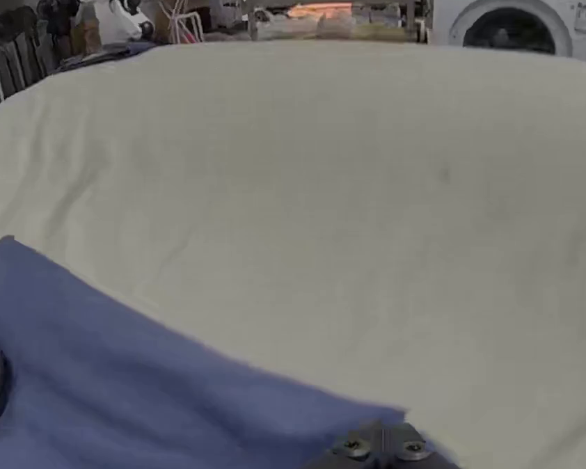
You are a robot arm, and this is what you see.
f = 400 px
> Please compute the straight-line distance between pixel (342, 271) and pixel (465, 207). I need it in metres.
0.120
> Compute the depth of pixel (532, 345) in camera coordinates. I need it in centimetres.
18.7
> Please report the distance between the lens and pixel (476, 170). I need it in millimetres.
337
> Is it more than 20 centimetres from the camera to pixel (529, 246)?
yes
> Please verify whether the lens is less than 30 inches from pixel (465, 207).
yes
